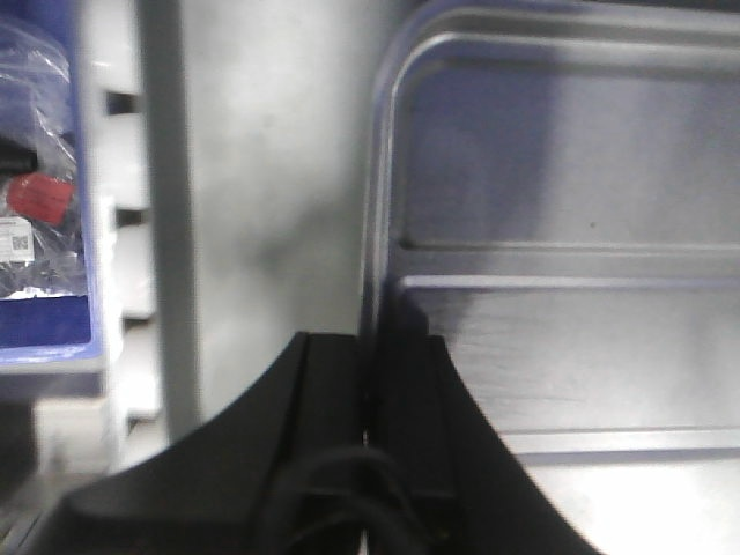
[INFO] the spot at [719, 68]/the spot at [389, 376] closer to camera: The spot at [389, 376].
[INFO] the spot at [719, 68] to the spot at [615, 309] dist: 6.0 cm.
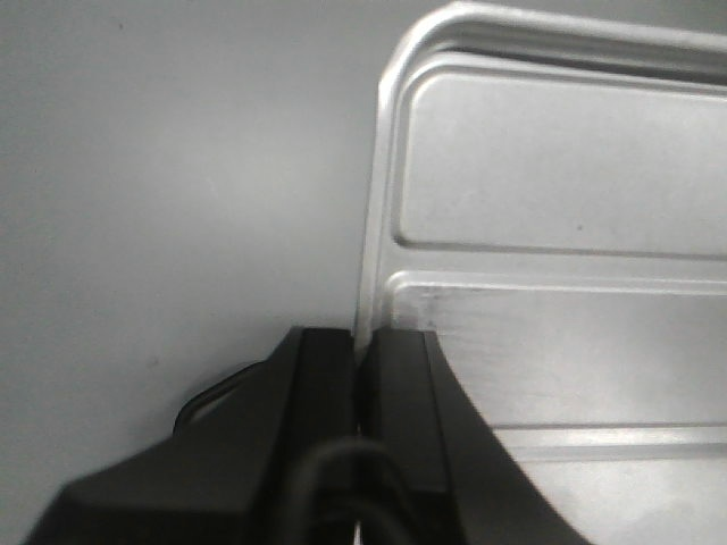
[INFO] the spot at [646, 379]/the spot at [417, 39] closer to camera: The spot at [417, 39].
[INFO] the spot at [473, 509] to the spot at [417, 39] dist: 10.6 cm.
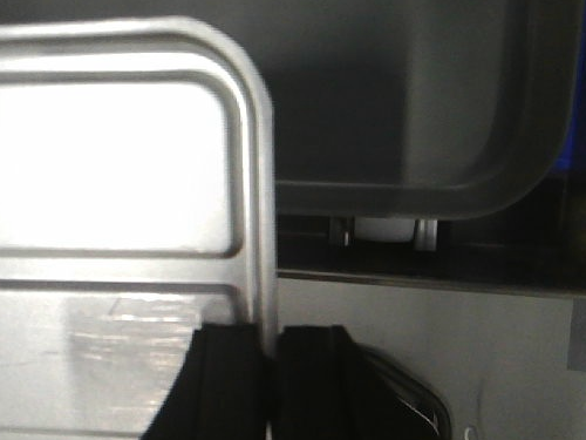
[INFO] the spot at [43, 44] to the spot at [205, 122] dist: 3.7 cm.
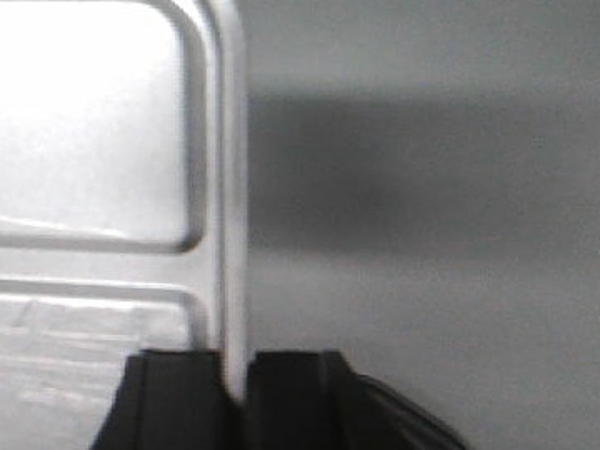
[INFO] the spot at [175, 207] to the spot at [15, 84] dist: 3.2 cm.
